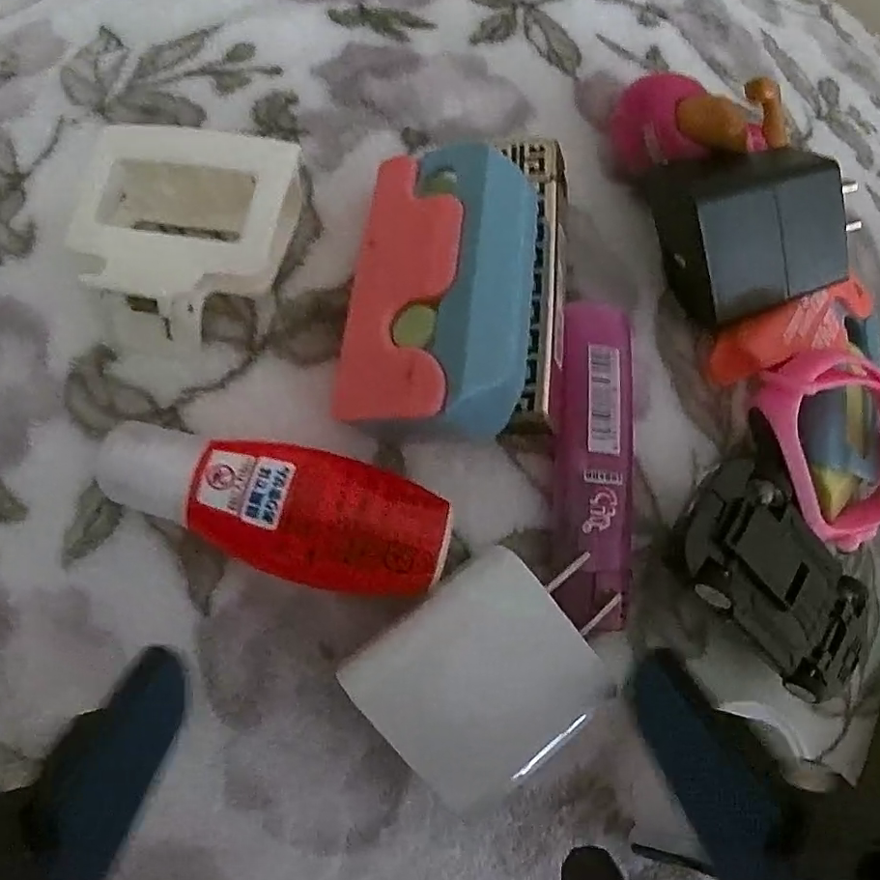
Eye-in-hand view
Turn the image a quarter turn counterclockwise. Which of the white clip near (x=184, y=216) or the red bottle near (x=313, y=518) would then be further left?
the white clip
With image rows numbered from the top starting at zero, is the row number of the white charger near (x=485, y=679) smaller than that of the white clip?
no
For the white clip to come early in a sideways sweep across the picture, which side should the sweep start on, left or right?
left
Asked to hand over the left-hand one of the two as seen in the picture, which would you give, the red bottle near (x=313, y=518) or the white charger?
the red bottle
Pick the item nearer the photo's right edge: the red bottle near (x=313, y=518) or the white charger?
the white charger
